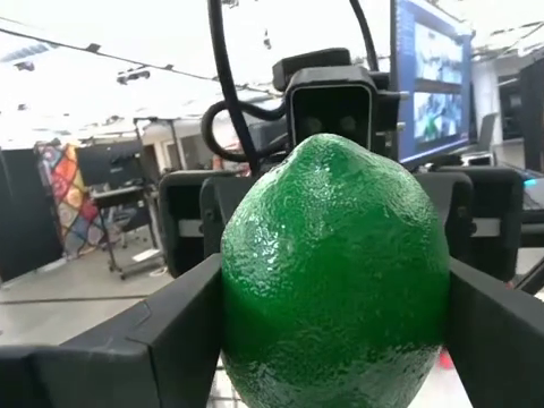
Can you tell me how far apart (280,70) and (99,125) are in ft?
17.994

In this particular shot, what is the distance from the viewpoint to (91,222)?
16.400 feet

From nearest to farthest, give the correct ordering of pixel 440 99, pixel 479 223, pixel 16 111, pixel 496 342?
pixel 496 342 < pixel 479 223 < pixel 440 99 < pixel 16 111

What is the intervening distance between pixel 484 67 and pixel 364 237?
5127mm

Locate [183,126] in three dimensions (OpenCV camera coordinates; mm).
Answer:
(-1230, -1085, 5239)

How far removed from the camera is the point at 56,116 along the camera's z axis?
4.880 m

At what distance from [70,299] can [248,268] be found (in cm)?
417.1

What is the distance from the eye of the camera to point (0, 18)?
284.8cm

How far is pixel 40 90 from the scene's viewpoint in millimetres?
4745

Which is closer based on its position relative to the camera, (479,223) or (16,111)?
(479,223)

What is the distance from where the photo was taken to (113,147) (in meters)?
3.955

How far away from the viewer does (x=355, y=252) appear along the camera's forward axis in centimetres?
7.5

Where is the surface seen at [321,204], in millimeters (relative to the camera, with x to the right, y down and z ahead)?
(11, 0, 79)

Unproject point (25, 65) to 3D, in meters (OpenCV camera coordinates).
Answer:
(-2.958, -1.672, 4.618)

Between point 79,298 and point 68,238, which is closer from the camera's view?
point 79,298

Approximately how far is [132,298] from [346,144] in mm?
3651

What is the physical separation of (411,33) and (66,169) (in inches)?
193.13

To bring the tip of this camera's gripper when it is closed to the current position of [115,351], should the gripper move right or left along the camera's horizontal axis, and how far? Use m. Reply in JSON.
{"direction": "left", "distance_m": 0.041}

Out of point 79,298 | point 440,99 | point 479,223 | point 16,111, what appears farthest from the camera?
point 16,111

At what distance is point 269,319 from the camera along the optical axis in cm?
7.8

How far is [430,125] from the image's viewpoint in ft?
3.154

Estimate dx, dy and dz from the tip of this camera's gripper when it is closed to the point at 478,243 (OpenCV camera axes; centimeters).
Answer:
(9.0, 0.0, 7.6)

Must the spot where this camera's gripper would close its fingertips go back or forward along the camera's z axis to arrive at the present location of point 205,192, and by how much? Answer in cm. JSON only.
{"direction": "forward", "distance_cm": 8.2}

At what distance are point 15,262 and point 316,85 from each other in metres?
5.229

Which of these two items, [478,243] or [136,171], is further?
[136,171]

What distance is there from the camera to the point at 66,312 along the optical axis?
3.359 meters

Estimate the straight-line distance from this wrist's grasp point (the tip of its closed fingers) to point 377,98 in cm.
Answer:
11.8
